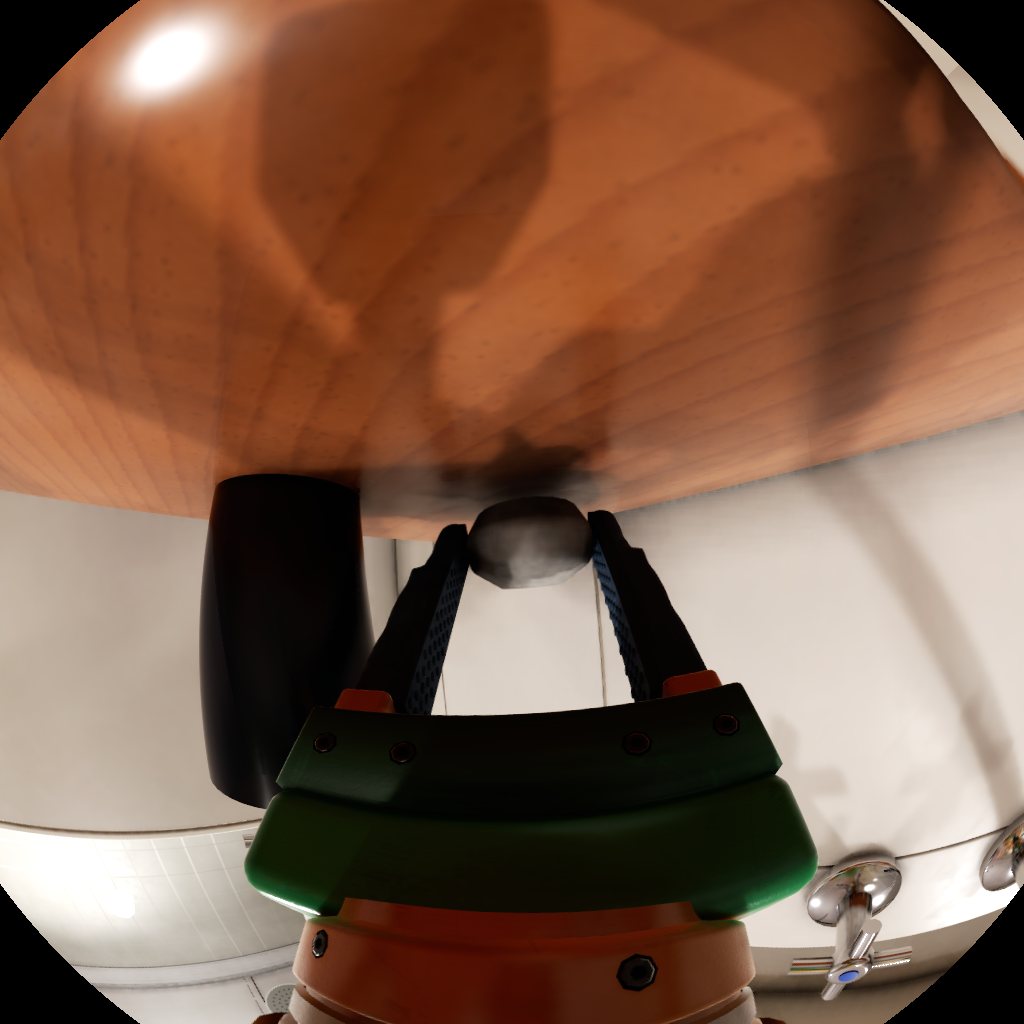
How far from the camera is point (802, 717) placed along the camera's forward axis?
0.423ft

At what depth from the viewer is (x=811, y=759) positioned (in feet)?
0.392

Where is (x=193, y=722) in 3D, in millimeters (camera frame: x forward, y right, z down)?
(179, -233, 154)

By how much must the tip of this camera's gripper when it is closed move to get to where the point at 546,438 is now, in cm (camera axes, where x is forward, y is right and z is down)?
(-6.6, 0.2, -3.0)

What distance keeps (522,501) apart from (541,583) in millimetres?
31

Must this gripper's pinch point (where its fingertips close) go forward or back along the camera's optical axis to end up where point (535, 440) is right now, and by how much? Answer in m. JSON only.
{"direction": "back", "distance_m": 0.065}

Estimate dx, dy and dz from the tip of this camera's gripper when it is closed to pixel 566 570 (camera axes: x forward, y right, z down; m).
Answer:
(-0.034, 0.012, 0.011)

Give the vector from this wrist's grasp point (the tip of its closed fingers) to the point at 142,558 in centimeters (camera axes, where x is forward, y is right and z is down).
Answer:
(1.2, -27.1, 2.3)

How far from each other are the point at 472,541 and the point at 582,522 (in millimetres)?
41

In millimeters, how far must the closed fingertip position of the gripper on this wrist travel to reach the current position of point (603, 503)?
45

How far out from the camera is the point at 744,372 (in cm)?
6.9

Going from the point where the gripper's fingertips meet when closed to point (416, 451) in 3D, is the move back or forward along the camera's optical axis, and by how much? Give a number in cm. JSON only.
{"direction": "back", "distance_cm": 6.5}

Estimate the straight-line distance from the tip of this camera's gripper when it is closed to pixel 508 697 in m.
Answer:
0.147

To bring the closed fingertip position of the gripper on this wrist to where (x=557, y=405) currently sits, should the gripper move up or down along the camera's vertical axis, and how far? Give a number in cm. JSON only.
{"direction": "up", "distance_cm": 3.4}

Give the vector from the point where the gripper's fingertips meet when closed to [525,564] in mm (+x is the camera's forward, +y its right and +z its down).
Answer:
(-44, -3, 7)

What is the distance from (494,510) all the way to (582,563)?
38mm

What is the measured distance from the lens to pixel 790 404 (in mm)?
82

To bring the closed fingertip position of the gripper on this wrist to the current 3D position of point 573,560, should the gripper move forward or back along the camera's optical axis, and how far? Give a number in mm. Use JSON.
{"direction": "back", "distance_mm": 39}

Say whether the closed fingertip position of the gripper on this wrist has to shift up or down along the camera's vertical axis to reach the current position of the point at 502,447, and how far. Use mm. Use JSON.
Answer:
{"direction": "up", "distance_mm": 28}

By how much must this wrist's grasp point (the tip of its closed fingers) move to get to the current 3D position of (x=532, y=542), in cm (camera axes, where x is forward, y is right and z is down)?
(-4.7, -0.1, 0.0)
